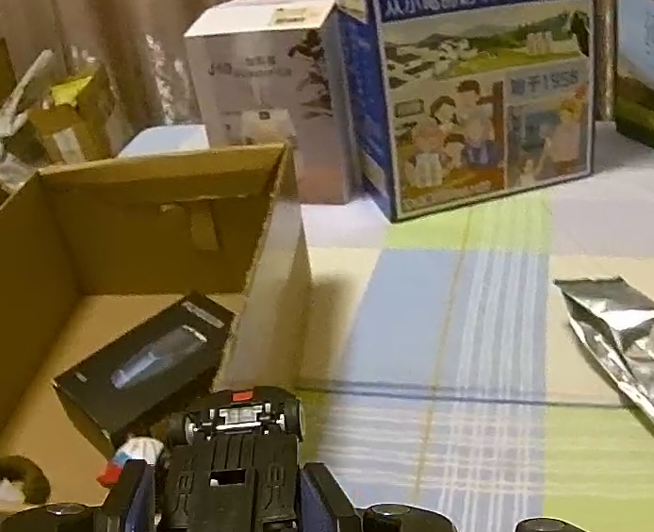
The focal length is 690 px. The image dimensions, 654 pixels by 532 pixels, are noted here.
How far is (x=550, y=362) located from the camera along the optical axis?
0.47 meters

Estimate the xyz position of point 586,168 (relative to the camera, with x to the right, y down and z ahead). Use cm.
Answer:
(26.3, -9.9, 67.6)

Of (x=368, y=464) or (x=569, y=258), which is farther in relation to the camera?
(x=569, y=258)

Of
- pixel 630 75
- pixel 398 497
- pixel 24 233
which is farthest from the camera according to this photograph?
pixel 630 75

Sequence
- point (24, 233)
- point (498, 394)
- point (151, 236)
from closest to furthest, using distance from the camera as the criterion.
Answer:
point (498, 394) < point (24, 233) < point (151, 236)

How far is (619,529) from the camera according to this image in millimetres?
353

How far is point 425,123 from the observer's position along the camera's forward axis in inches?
23.71

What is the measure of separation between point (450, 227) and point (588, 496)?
0.31m

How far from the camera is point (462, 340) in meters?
0.51

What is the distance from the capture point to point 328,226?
25.85 inches

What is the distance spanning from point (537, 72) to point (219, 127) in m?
0.30

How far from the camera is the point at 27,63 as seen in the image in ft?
5.91

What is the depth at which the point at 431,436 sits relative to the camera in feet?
1.42

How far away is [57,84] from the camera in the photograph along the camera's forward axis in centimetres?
129.7

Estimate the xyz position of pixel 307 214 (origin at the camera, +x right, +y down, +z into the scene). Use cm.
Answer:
(-1.8, -4.9, 67.9)

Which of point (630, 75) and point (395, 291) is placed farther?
point (630, 75)

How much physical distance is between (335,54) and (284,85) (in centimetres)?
5.4

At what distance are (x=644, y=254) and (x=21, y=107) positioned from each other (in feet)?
3.73

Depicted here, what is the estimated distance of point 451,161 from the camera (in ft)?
2.07

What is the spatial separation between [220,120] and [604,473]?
0.46 m

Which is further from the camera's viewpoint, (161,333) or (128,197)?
(128,197)

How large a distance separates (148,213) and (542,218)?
0.35m

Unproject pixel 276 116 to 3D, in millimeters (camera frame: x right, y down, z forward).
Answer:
(-45, -139, 647)
